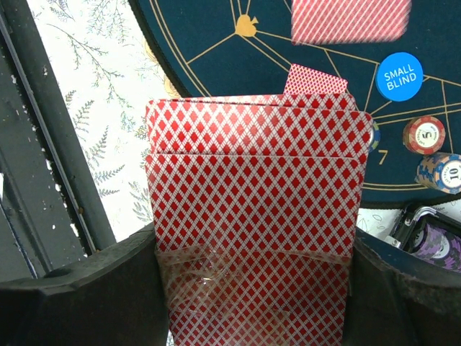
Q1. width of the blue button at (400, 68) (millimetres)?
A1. 50 millimetres

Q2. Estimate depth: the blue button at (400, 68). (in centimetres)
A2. 32.5 centimetres

